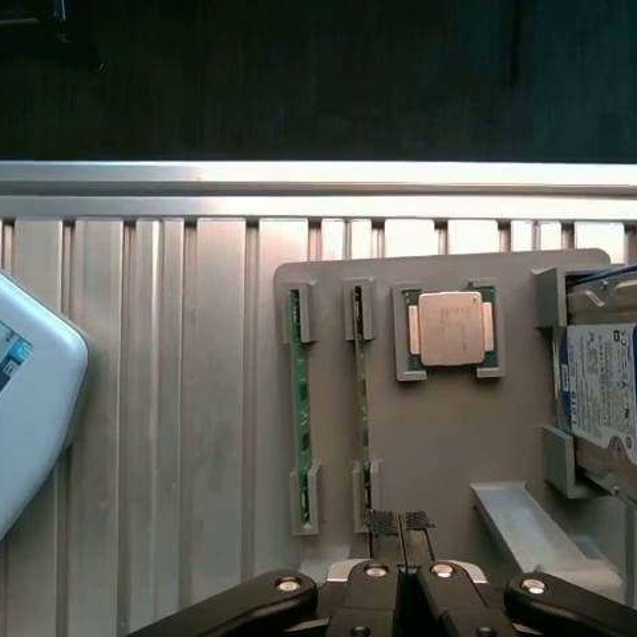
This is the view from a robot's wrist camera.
Moving the square silver processor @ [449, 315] away from the photo's centre by pulling: which side is the puller on, left or right?
(a) right
(b) left
a
When the square silver processor is dragged toward the photo's centre, which side of it trails, right or left?
(a) left
(b) right
b
